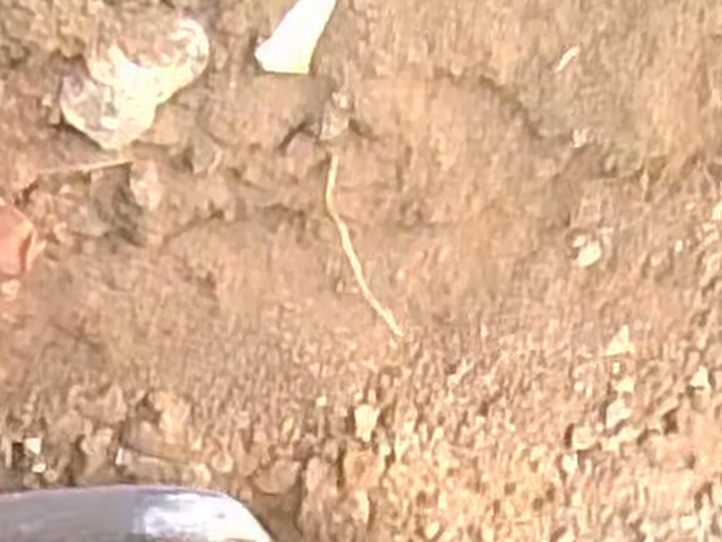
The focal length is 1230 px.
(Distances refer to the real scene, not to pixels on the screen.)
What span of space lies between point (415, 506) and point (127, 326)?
17.1 centimetres

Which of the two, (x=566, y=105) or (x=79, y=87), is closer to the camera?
(x=79, y=87)

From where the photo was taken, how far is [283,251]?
48.1cm

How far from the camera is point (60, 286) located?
44.4 cm

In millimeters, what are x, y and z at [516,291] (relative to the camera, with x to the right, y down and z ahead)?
(66, 9, 530)

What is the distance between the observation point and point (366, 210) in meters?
0.462

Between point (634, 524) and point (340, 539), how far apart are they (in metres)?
0.147

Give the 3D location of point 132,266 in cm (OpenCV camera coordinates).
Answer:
(-8.5, -0.2, 45.4)

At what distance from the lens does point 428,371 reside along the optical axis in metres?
0.548

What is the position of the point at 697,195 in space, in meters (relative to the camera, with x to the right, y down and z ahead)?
(0.133, -0.030, 0.501)

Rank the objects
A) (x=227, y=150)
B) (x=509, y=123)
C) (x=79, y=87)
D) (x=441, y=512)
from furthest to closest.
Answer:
(x=441, y=512)
(x=509, y=123)
(x=227, y=150)
(x=79, y=87)

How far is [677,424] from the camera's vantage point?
1.946 ft

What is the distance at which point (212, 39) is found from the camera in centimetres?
36.2

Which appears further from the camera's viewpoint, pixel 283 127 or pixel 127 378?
pixel 127 378

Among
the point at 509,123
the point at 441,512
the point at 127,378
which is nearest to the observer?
the point at 509,123

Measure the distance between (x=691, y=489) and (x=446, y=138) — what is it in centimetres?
25.3

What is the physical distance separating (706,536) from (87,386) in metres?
0.302

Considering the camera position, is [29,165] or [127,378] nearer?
[29,165]

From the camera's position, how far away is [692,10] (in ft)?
1.400

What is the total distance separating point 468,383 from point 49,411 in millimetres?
185

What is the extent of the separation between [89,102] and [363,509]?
256 mm

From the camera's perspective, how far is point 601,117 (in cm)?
45.0

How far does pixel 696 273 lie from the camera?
533 millimetres
